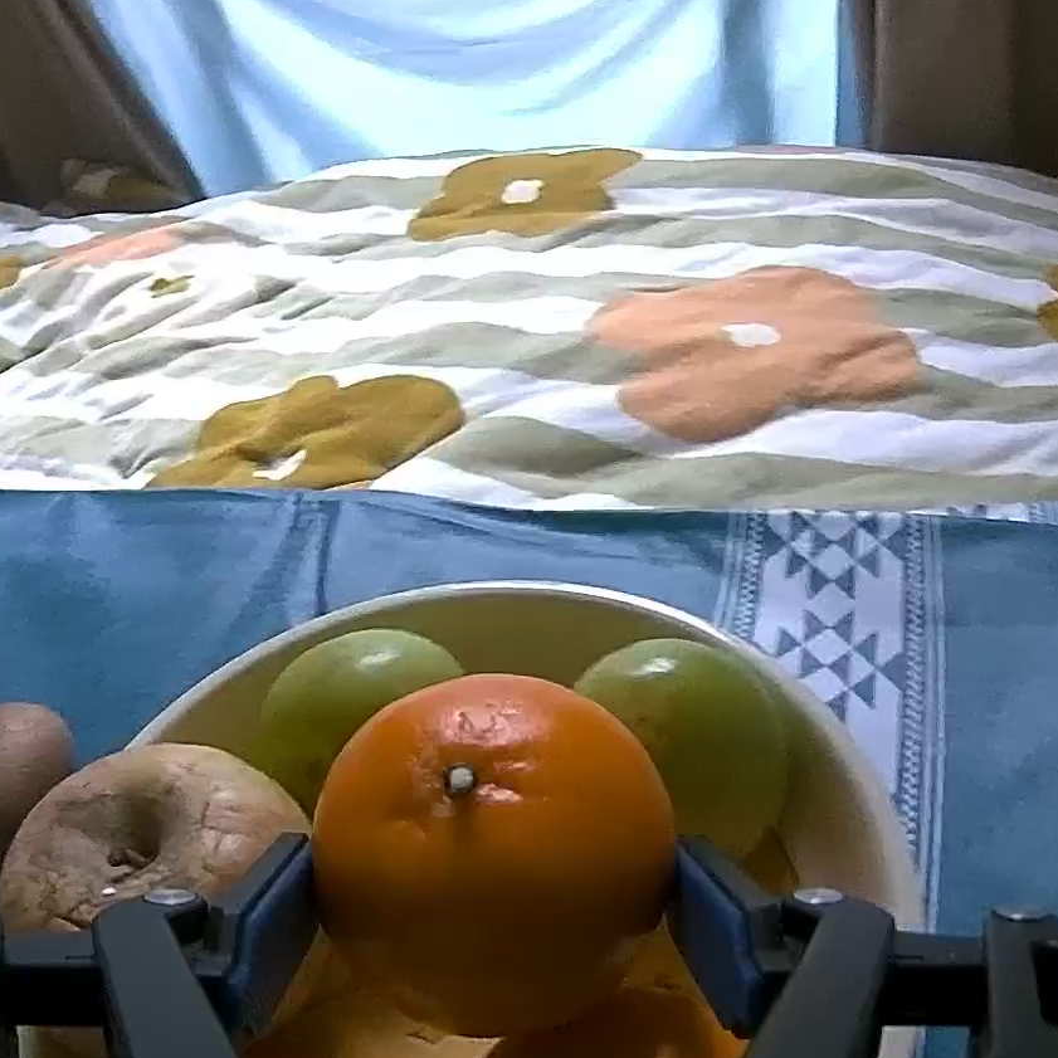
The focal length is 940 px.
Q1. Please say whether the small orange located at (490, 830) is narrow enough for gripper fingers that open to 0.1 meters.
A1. yes

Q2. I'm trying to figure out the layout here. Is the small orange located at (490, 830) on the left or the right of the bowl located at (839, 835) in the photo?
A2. left

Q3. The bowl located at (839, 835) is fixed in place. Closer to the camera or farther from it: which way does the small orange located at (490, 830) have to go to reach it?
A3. farther

